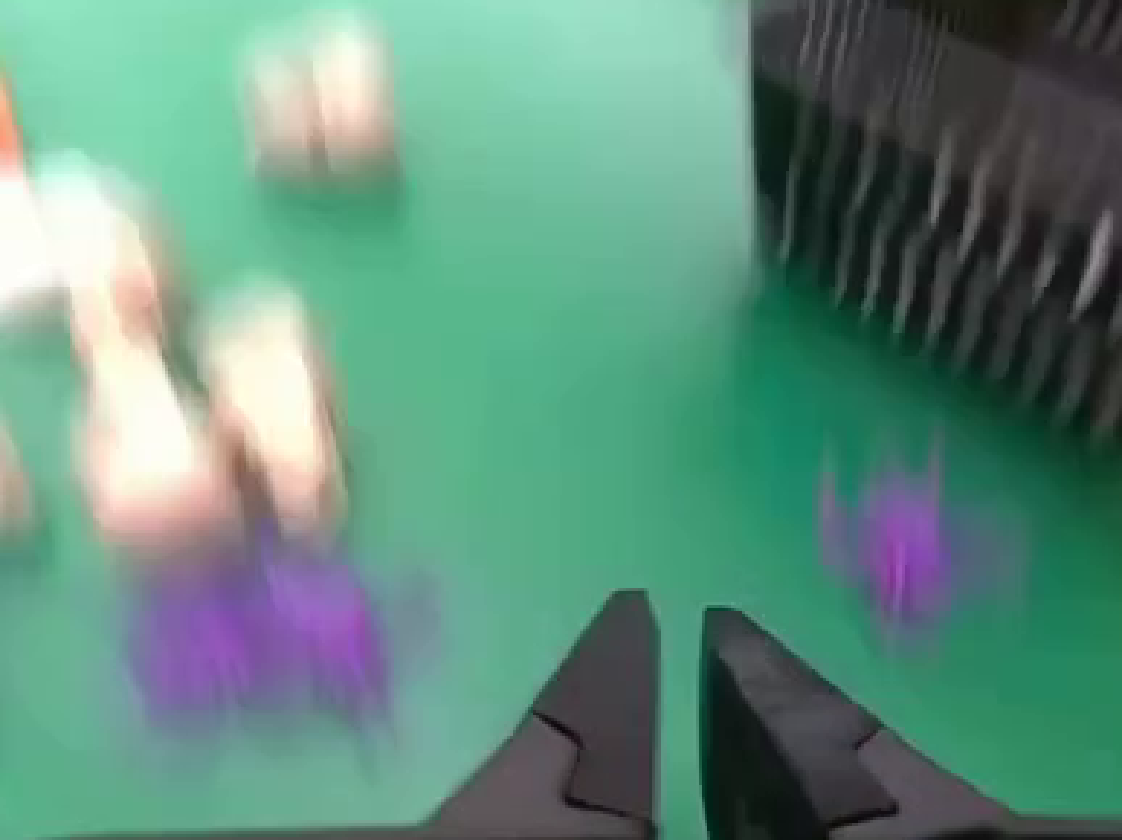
Input: Would the NumPy slice img[:, img.shape[1] // 2:] include the white figurine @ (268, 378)?
Output: no
Input: If you guide a person sharing the camera's view toward the white figurine by clock directions, with 12 straight ahead, is it closer to 3 o'clock or 9 o'clock?
Output: 9 o'clock
